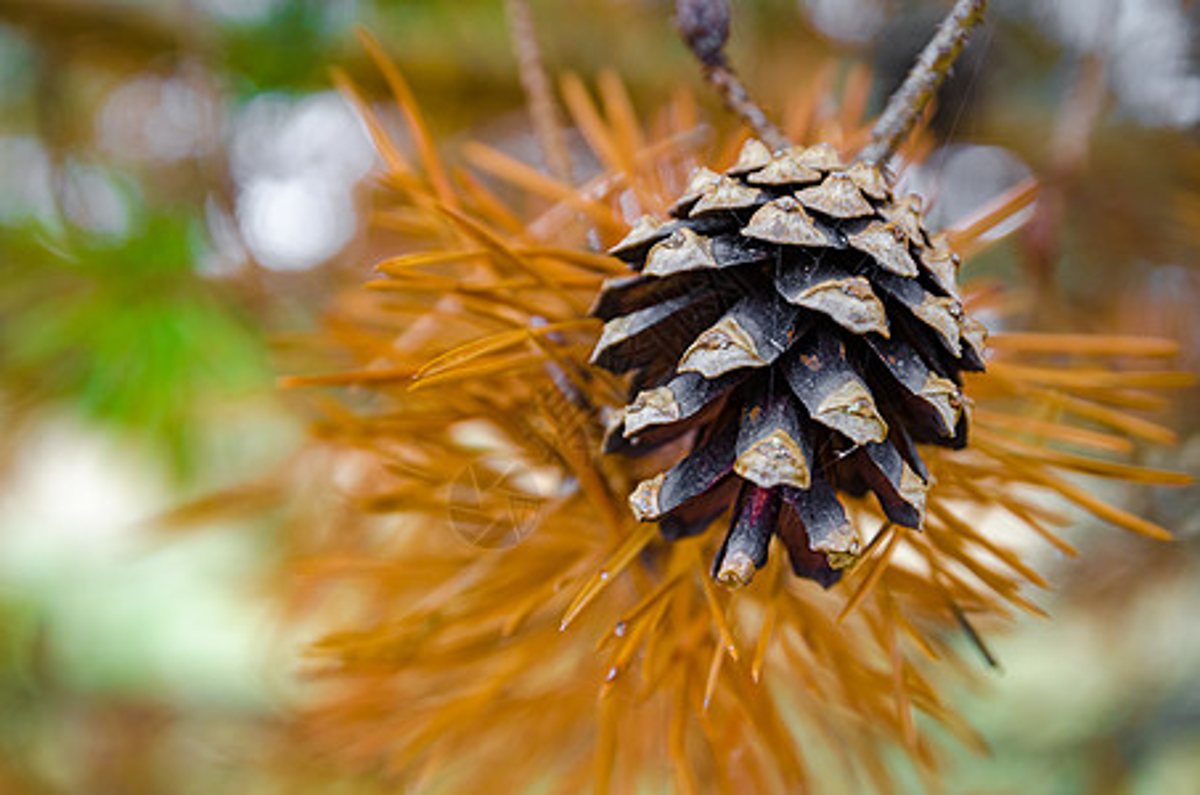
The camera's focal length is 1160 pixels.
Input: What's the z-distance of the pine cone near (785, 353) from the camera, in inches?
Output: approx. 4.9 in
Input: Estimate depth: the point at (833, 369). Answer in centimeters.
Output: approx. 12.1 cm
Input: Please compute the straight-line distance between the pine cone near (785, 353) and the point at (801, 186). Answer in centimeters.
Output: approx. 1.8 cm
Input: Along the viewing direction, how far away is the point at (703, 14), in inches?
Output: approx. 5.4 in
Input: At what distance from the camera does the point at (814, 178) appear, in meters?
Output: approx. 0.124 m
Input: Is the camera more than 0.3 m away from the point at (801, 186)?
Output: no
